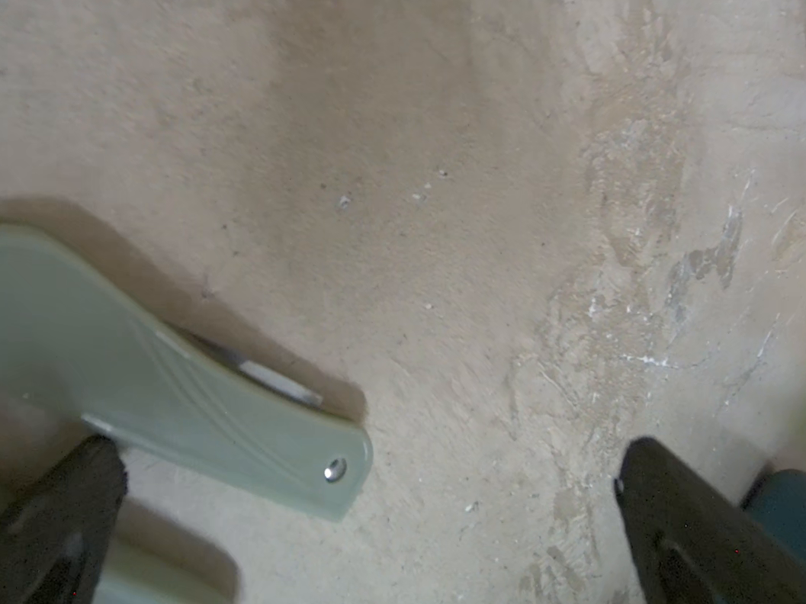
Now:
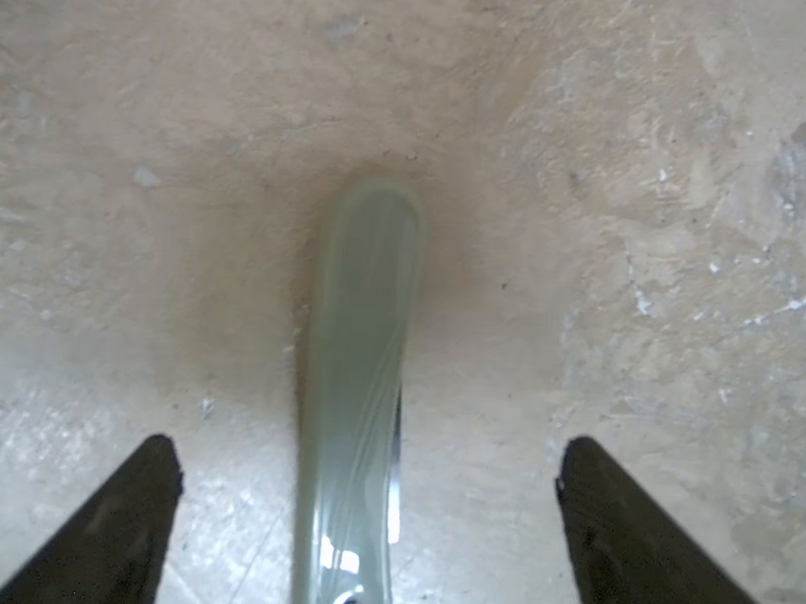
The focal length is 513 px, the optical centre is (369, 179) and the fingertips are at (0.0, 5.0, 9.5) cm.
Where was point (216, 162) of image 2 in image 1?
[451, 17]
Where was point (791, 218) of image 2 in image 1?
[667, 303]
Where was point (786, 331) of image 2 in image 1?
[635, 374]
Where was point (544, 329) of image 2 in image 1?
[545, 290]
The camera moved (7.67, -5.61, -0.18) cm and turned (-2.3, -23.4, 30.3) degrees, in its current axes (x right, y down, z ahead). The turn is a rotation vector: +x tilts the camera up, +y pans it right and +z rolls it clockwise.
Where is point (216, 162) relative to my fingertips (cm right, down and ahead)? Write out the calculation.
In image 1: (451, 17)
Lens distortion: small
Corrected for the turn = (451, 17) rotated by (2.3, 23.4, -30.3) degrees = (566, -108)
Parallax in x = 566 − 216 = 350 px
Pixels from centre = 566 − 369 = 197 px
Depth = (focal length × move right − pixels from centre × move ahead) / parallax = (513 × 7.67 − 197 × (-0.18)) / 350 = (3934.71 − (-35.46)) / 350 = 3970.17 / 350 = 11.3 cm
Right of the camera = (x − centre x) × depth / focal length = (216 − 369) × 11.3 / 513 = -3.4 cm
Down from the camera = (y − centre y) × depth / focal length = (162 − 179) × 11.3 / 513 = -0.4 cm
From the fingertips = (right, down, depth) − fingertips = (-3.4, -0.4, 11.3) − (0.0, 5.0, 9.5) = (-3.4, -5.4, 1.8) cm
Would closing now pinch that exact spot? no
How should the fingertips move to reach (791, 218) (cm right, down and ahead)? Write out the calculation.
In image 1: (667, 303)
Lens distortion: small
Corrected for the turn = (667, 303) rotated by (2.3, 23.4, -30.3) degrees = (1085, 18)
Parallax in x = 1085 − 791 = 294 px
Pixels from centre = 1085 − 369 = 716 px
Depth = (focal length × move right − pixels from centre × move ahead) / parallax = (513 × 7.67 − 716 × (-0.18)) / 294 = (3934.71 − (-128.88)) / 294 = 4063.59 / 294 = 13.8 cm
Right of the camera = (x − centre x) × depth / focal length = (791 − 369) × 13.8 / 513 = 11.4 cm
Down from the camera = (y − centre y) × depth / focal length = (218 − 179) × 13.8 / 513 = 1.0 cm
From the fingertips = (right, down, depth) − fingertips = (11.4, 1.0, 13.8) − (0.0, 5.0, 9.5) = (11.4, -4.0, 4.3) cm
Would closing now pinch that exact spot? no
